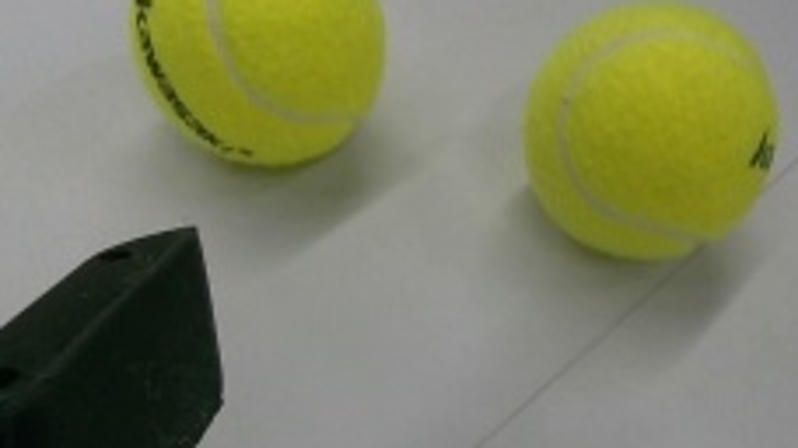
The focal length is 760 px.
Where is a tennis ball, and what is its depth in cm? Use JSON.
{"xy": [649, 113], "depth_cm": 17.3}
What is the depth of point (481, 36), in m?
0.273
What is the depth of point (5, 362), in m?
0.067
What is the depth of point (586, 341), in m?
0.203
